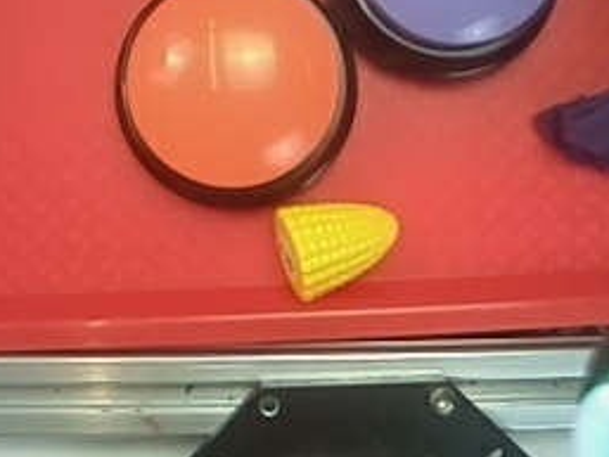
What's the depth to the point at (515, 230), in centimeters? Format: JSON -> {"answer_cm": 29.6}
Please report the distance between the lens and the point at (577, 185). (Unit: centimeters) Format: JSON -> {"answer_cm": 29.6}
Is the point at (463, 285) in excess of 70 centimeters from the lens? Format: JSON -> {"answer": false}
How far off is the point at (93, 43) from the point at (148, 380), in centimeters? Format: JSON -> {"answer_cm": 12.6}
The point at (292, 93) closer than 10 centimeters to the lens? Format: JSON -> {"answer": false}
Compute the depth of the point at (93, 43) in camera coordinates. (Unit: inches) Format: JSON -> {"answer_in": 11.3}
